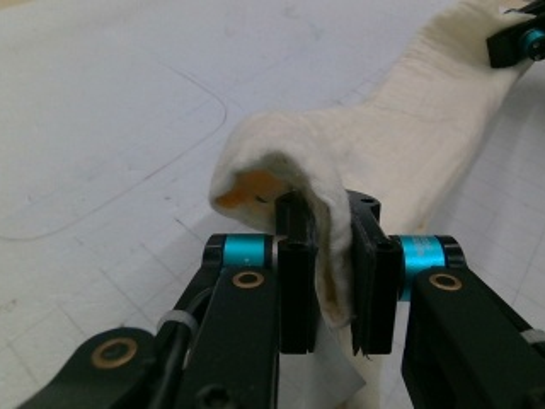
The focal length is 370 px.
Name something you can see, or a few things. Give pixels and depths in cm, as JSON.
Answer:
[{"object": "cloth", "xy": [404, 144], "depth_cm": 20.6}]

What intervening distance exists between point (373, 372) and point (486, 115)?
0.603 feet

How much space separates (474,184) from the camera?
0.208m

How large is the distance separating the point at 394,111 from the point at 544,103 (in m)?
0.139

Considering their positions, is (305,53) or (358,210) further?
(305,53)

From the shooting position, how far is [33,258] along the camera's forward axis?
0.542ft

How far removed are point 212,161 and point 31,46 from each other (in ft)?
0.580

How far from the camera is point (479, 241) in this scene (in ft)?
0.599

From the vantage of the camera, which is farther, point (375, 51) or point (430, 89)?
point (375, 51)

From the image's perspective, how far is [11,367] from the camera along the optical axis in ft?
0.450

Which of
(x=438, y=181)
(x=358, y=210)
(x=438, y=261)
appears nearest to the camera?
(x=438, y=261)

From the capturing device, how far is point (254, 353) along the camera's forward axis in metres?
0.053

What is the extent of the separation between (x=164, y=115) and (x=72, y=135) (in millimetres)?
53

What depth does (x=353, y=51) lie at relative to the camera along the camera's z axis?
0.296 m

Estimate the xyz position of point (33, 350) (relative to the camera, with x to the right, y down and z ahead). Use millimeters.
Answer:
(-89, 54, 141)

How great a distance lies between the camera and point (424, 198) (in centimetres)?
18.3

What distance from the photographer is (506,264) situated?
175 mm

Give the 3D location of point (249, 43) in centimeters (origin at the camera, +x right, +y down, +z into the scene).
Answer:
(-1.8, -12.8, 29.3)
